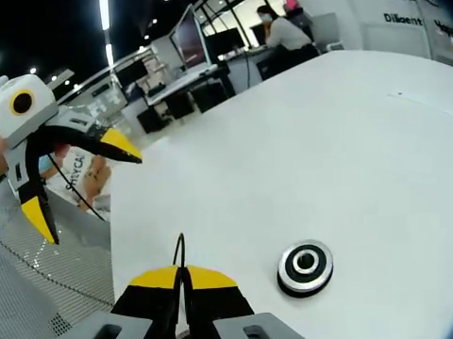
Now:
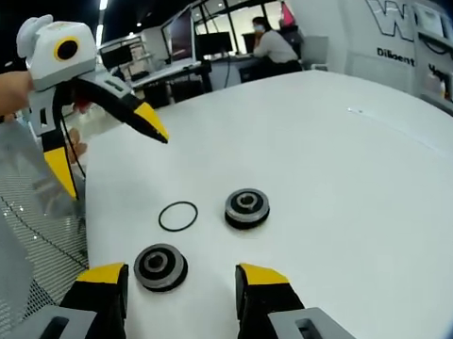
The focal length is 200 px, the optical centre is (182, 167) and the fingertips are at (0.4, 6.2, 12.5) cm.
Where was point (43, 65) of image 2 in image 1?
[7, 123]
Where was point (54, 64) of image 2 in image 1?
[16, 120]
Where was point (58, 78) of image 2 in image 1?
[26, 131]
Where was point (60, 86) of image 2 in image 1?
[31, 137]
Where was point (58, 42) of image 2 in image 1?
[11, 99]
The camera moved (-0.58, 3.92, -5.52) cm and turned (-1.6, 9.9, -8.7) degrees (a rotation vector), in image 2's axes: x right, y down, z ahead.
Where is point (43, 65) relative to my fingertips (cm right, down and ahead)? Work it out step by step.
In image 1: (7, 123)
Lens distortion: too large to triangulate
Depth by eye ≈ 13.8 cm
Right of the camera ≈ -13.3 cm
Down from the camera ≈ -9.8 cm
From the fingertips = (right, down, depth) - fingertips = (-13.3, -9.8, 13.8) - (0.4, 6.2, 12.5) = (-13.7, -16.0, 1.3) cm
Between the fingers? no
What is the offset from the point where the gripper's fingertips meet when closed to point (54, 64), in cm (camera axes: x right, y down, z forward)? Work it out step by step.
In image 1: (16, 120)
Lens distortion: noticeable, but triangulation still works here
Corrected for the turn = (16, 120) rotated by (1.6, -9.9, 8.7) degrees = (-43, 72)
Shift in x = -43 - 54 = -97 px
Pixels from centre = -43 - 182 = -225 px
Depth = (focal length · move right - pixels from centre · move ahead) / shift = (200 · (-0.58) - (-225) · (-5.52)) / (-97) = (-116 - 1242) / (-97) = -1358 / (-97) = 14.0 cm
Right of the camera ≈ -12.0 cm
Down from the camera ≈ -9.6 cm
From the fingertips = (right, down, depth) - fingertips = (-12.0, -9.6, 14.0) - (0.4, 6.2, 12.5) = (-12.4, -15.8, 1.5) cm
Between the fingers? no
